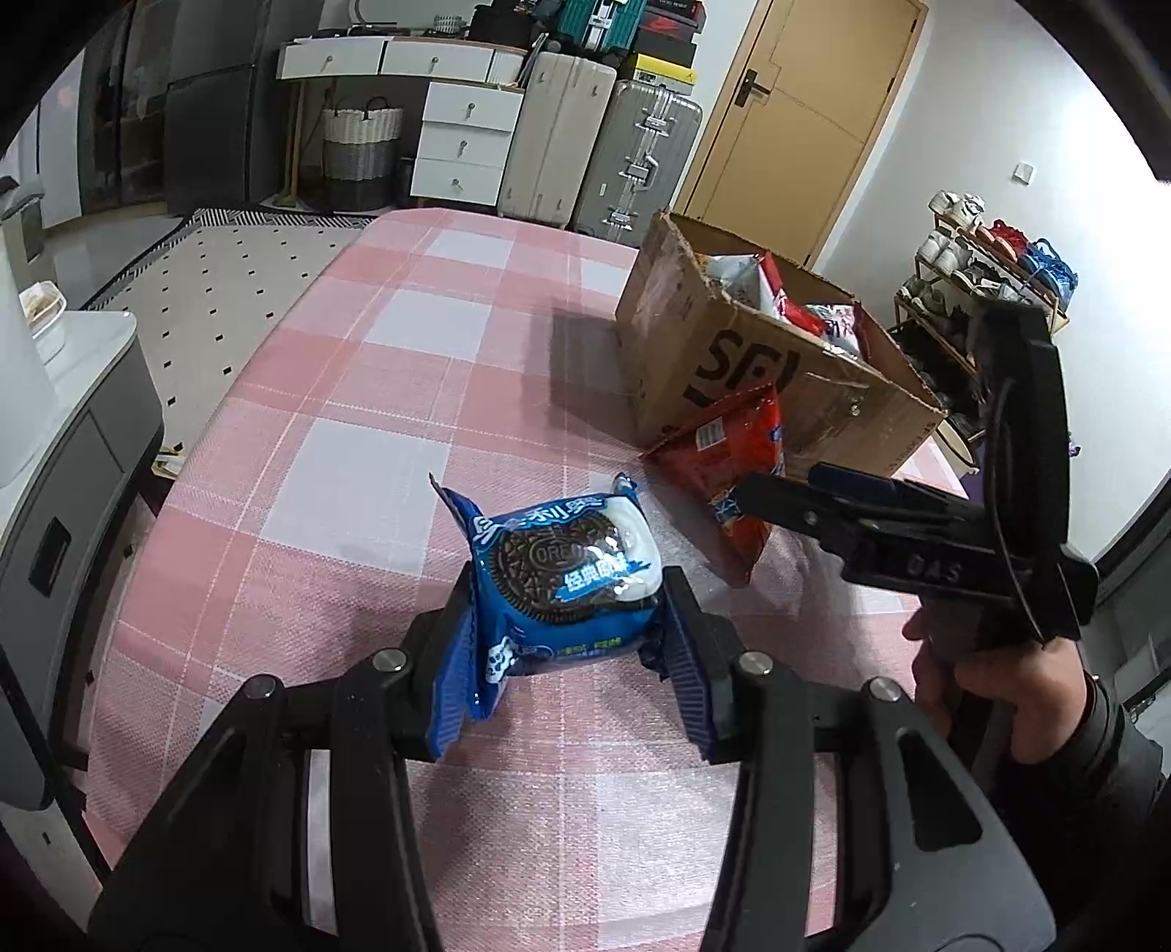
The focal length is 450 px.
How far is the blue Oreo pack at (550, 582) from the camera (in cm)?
11.0
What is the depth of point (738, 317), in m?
0.210
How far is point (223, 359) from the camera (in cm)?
85.6
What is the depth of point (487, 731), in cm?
15.3
